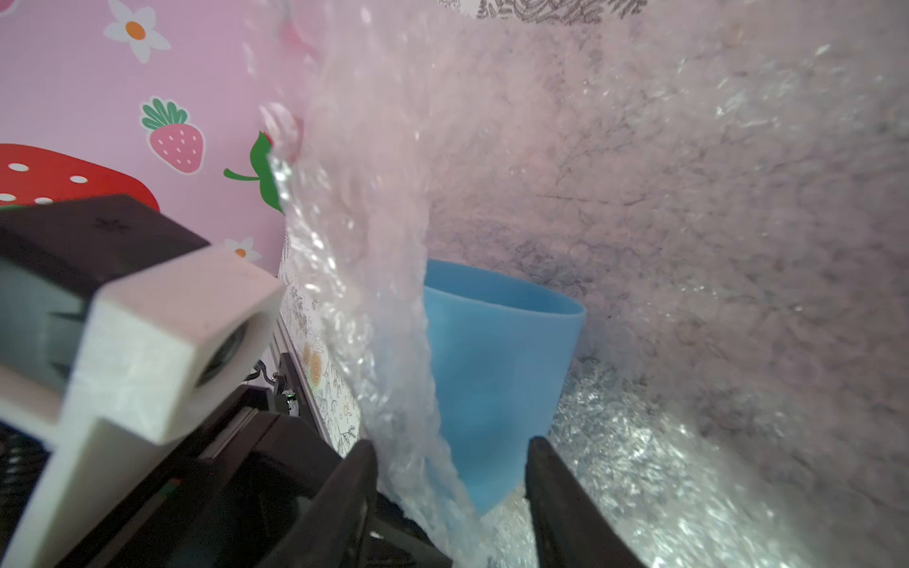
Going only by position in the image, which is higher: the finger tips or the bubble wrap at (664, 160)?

In the image, the bubble wrap at (664, 160) appears higher than the finger tips.

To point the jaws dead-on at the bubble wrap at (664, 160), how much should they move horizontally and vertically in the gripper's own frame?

Move the gripper 8.2 centimeters to the right and 7.1 centimeters up.

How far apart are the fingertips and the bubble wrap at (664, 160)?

It measures 12.7 centimeters.

